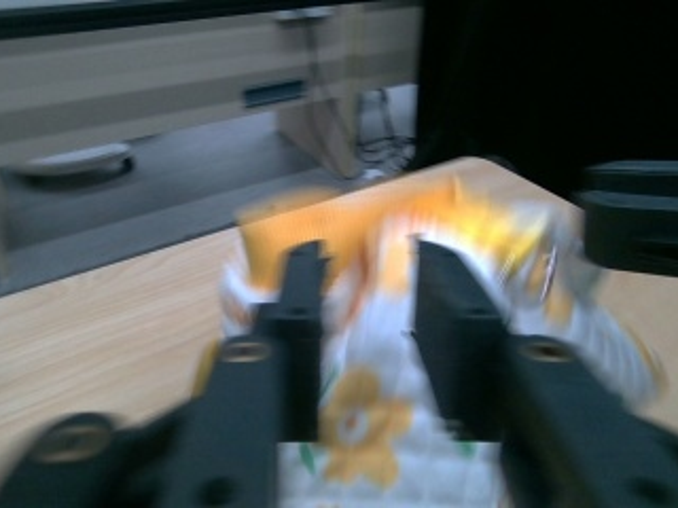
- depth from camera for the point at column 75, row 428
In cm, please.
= 6.0
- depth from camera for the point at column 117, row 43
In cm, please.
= 110.2
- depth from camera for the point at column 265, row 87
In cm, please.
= 140.1
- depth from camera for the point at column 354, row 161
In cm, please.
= 166.4
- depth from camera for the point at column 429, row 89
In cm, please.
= 135.4
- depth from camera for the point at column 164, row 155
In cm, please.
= 180.5
